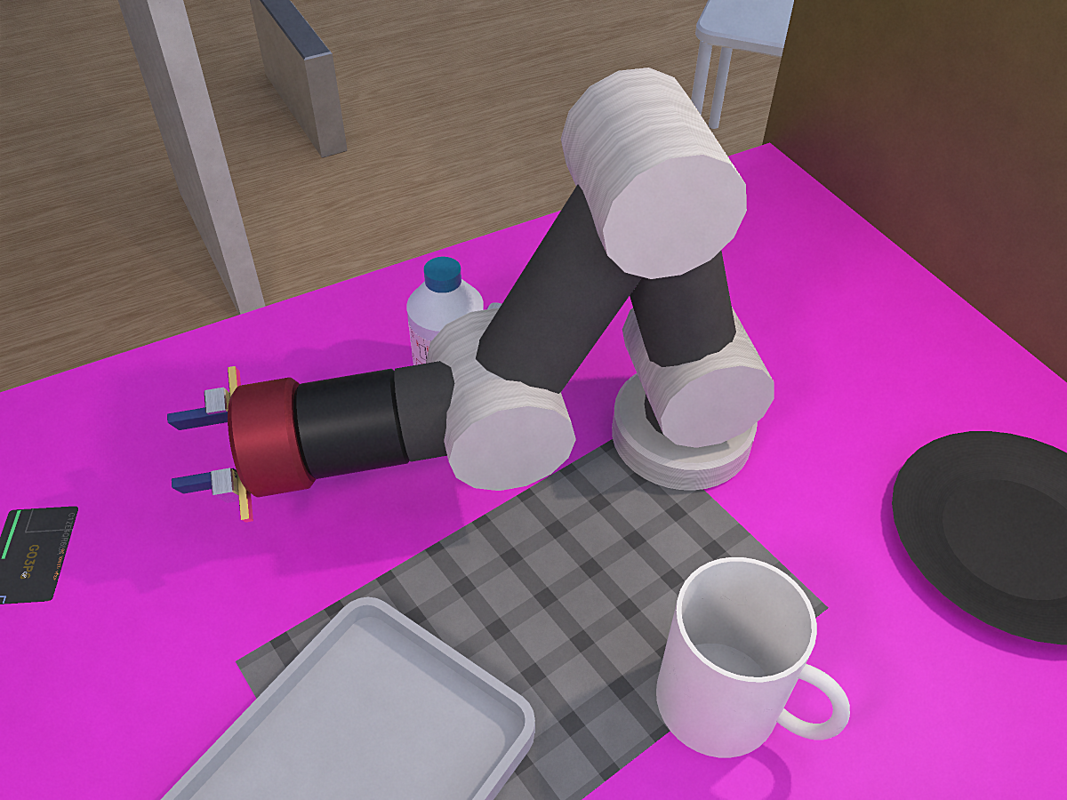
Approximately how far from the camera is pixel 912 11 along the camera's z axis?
2.862 ft

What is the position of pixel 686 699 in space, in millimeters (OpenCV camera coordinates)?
(97, 189, 597)

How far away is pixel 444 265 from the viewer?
0.766 m

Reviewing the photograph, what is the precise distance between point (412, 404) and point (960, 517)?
1.470 feet

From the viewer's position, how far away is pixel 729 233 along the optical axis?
1.921ft

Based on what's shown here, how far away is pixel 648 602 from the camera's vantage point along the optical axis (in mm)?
709

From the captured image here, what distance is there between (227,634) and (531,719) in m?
0.233

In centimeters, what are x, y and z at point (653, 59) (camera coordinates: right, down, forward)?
(36.0, -101.9, 282.9)

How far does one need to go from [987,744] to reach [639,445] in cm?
32.1

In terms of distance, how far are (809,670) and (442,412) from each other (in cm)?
29.0

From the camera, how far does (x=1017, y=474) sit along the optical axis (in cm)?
78.6

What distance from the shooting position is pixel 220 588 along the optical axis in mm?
713

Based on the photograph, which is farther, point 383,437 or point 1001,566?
point 1001,566

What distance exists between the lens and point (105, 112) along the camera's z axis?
8.529 ft

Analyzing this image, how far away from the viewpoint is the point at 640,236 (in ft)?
1.872

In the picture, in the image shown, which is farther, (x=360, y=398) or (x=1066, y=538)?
(x=1066, y=538)
